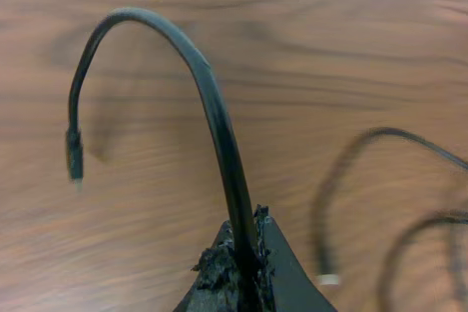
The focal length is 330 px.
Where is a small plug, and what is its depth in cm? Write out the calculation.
Position in the image: (73, 135)
Opposite edges: (74, 130), (74, 181)
Apparent size = 181 - 130 = 51 px
Physical size ≈ 3.8 cm
Distance = focal length * physical size / apparent size = 330 * 3.8 / 51 = 24.6 cm
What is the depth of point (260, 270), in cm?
8.2
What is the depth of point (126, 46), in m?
0.270
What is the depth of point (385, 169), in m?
0.302
